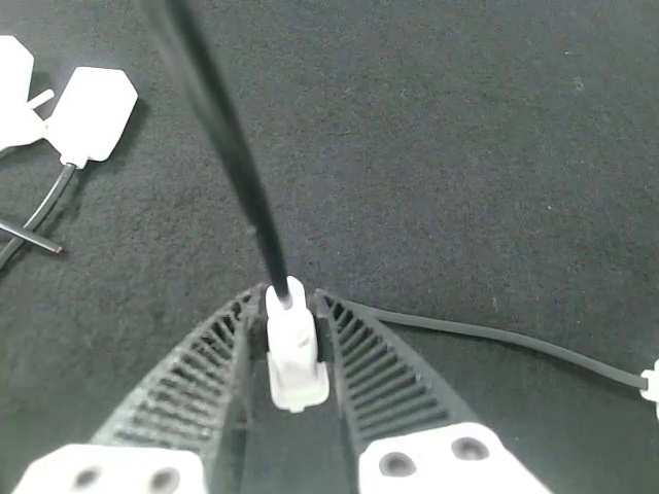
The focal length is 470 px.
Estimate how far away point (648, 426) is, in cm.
18.8
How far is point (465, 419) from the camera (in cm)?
8.4
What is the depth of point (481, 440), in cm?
7.8
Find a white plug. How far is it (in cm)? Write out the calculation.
Pixel: (292, 350)
Endpoints: (268, 347), (316, 341)
Apparent size = √((316 − 268)² + (347 − 341)²) = 48 px
True size ≈ 1.2 cm
Distance = focal length × true size / apparent size = 470 × 1.2 / 48 = 11.8 cm
